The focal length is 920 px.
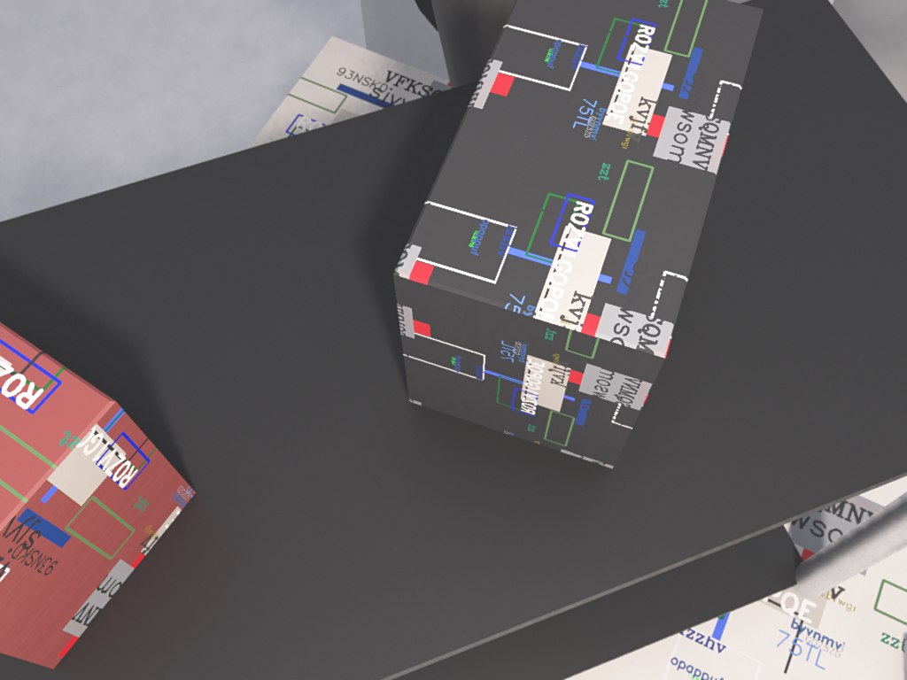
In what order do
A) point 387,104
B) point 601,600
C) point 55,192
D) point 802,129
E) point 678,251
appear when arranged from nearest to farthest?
1. point 678,251
2. point 802,129
3. point 601,600
4. point 387,104
5. point 55,192

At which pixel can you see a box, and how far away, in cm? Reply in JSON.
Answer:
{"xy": [571, 217], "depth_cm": 22.5}

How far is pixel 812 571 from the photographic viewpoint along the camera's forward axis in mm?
524

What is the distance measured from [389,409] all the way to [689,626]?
1.076 feet

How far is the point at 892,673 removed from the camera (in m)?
0.534

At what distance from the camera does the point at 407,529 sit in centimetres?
27.3

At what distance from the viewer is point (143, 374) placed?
296mm

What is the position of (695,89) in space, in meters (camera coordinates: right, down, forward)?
(0.064, -0.066, 0.243)

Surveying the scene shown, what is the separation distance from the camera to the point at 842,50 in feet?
1.166

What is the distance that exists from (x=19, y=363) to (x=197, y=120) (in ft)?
5.667

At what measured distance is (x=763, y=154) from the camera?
334mm

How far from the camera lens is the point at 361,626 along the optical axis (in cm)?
26.1

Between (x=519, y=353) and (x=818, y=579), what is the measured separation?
0.369 m

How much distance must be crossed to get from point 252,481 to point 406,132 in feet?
0.461

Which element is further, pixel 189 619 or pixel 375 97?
pixel 375 97

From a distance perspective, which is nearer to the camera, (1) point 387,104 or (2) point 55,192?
(1) point 387,104

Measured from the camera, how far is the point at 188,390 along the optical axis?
0.963ft

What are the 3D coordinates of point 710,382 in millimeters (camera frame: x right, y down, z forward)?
(82, 14, 294)
